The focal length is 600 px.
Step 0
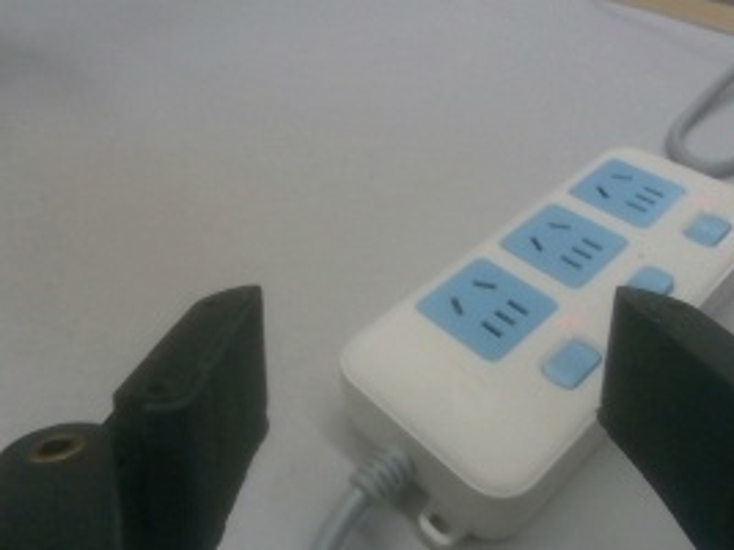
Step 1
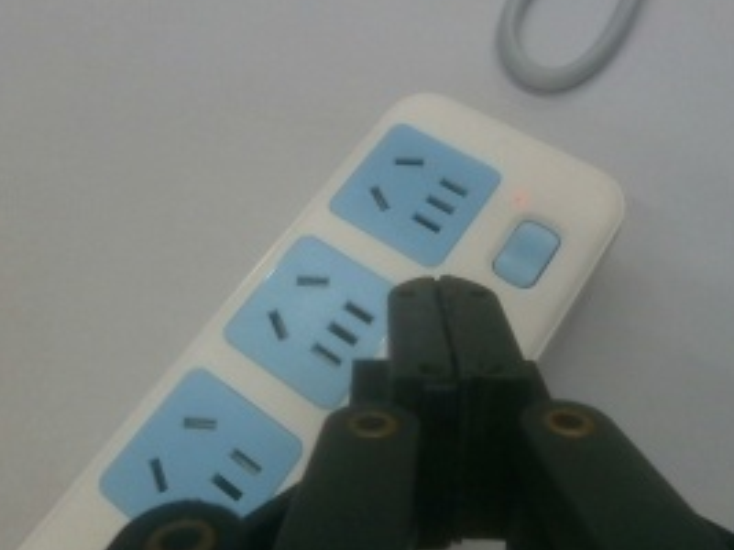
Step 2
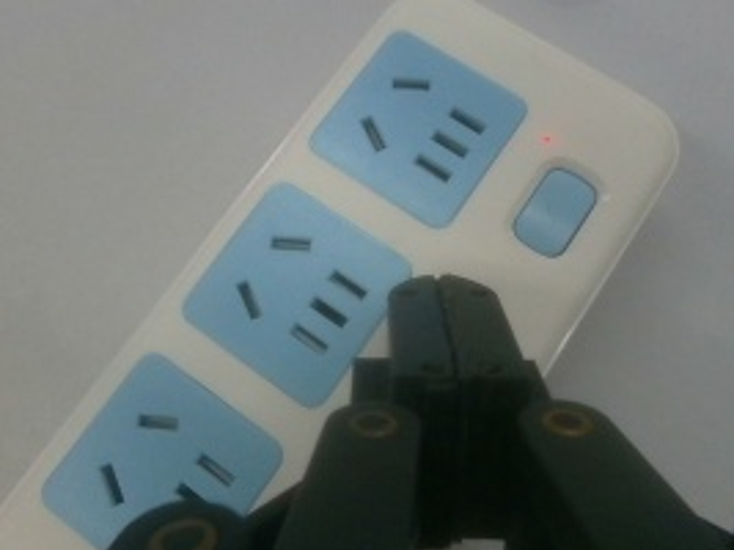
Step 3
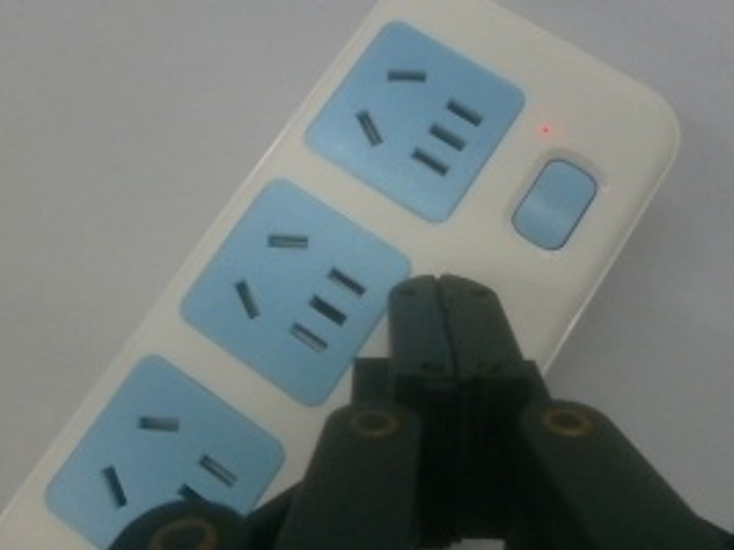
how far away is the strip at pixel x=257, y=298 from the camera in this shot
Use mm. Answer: ~115 mm.
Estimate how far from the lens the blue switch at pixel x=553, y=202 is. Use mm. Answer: ~115 mm.
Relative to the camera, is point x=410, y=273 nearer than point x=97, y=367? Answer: Yep.
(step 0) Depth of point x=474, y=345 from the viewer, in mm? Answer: ~181 mm.
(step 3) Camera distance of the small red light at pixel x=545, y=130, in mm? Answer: ~118 mm.
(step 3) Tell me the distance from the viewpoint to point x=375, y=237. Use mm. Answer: ~116 mm.
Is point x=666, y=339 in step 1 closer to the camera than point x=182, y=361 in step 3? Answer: Nope.
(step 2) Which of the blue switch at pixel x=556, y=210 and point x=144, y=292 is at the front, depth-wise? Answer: The blue switch at pixel x=556, y=210.
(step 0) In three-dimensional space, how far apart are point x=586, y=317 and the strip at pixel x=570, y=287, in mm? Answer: ~14 mm.
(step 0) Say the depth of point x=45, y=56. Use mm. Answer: ~416 mm.
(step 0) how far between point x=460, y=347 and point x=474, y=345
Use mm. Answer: ~4 mm.
